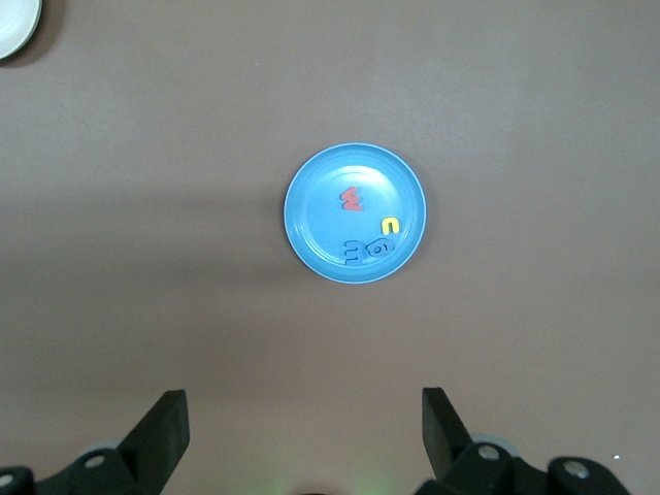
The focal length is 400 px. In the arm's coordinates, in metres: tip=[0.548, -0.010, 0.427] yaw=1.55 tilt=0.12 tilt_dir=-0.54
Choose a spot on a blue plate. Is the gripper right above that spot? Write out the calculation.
Blue plate: pixel (354, 205)
Spot straight below the gripper: (339, 225)
Gap right in the picture ≈ 0.021 m
Gap up in the picture ≈ 0.028 m
Picture right, in the arm's axes = (cos(yaw), sin(yaw)) = (cos(1.55), sin(1.55)) = (0.021, 1.000)
Picture up, in the arm's axes = (-sin(yaw), cos(yaw)) = (-1.000, 0.021)
Move = gap right · picture right + gap up · picture up = 0.021 · (0.021, 1.000) + 0.028 · (-1.000, 0.021) = (-0.028, 0.022) m
Goal = tip + move = (0.548, -0.010) + (-0.028, 0.022) = (0.520, 0.012) m
Distance to move = √((-0.028)² + 0.022²) = 0.036 m
Lined up (within 0.02 m)? 0.036 ≥ 0.02, so no
